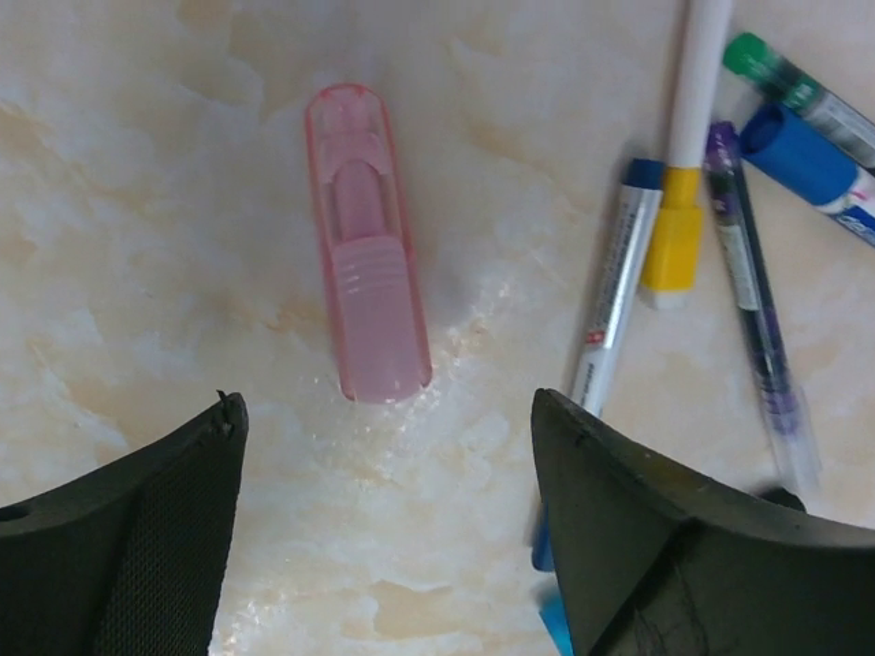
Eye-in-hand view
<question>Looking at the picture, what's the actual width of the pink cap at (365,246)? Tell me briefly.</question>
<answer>The real-world width of the pink cap at (365,246) is close to 2.4 cm.</answer>
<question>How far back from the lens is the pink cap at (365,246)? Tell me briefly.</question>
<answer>In camera coordinates, the pink cap at (365,246) has a depth of 15.4 cm.</answer>
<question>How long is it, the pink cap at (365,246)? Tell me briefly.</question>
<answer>Lengthwise, the pink cap at (365,246) comes in at around 8.6 cm.</answer>
